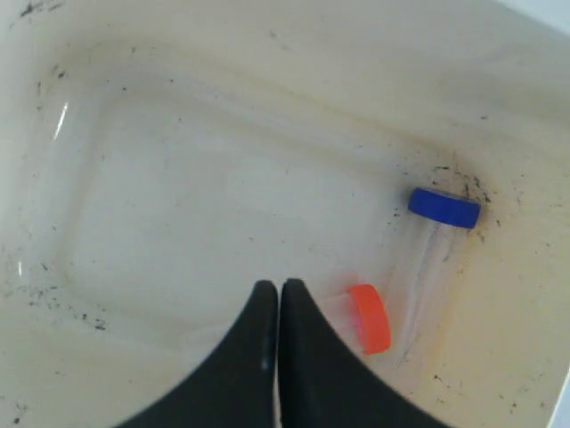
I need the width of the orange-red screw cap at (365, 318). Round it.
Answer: 0.02 m
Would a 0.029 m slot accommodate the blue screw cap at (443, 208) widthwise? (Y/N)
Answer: Y
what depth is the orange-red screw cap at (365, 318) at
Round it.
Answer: 0.24 m
